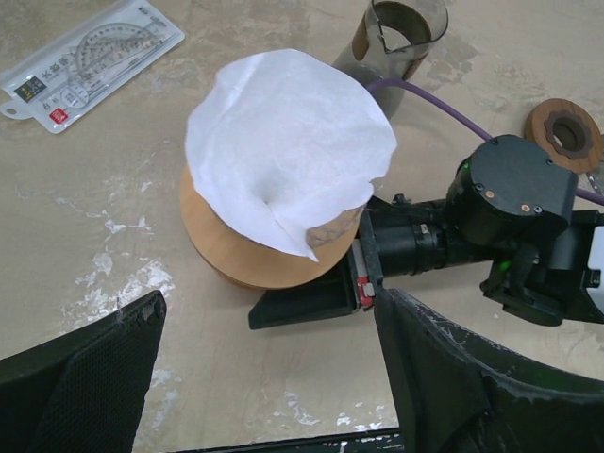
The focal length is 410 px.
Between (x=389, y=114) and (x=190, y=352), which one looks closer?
(x=190, y=352)

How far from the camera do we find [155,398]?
345 mm

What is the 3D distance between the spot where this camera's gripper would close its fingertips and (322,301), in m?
0.163

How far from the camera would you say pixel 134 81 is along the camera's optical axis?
419mm

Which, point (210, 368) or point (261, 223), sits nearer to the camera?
point (261, 223)

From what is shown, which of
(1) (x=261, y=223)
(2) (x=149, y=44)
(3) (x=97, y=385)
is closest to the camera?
(3) (x=97, y=385)

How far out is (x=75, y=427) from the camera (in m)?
0.087

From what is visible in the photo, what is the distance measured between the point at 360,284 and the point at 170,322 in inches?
7.21

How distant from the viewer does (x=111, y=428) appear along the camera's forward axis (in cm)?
10.4

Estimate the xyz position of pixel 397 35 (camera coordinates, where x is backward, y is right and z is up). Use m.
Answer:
(-0.390, 0.092, 0.183)

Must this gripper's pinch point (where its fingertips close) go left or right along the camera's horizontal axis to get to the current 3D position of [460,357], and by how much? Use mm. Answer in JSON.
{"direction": "right", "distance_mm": 43}

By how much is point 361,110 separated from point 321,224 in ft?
0.198

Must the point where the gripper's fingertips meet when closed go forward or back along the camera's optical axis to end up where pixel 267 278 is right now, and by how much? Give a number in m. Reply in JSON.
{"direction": "forward", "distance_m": 0.108}

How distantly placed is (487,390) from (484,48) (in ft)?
1.866

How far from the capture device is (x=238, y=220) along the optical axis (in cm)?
18.2

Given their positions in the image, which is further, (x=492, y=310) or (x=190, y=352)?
(x=492, y=310)

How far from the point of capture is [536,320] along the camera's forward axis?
0.303 m

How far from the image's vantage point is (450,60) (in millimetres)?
516

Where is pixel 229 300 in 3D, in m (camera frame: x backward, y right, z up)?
(-0.380, -0.068, -0.070)

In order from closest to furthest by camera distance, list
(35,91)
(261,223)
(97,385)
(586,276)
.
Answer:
(97,385), (261,223), (586,276), (35,91)

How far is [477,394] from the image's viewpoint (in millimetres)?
79

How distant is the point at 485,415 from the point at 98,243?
36.8 centimetres

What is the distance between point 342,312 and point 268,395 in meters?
0.127

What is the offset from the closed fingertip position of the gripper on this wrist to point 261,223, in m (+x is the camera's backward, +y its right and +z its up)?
(-0.036, -0.010, 0.028)

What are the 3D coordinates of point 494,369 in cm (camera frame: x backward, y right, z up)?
(-7.9, 3.8, -2.8)

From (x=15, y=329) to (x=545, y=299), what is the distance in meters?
0.423

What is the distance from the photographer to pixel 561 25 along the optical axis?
1.895ft
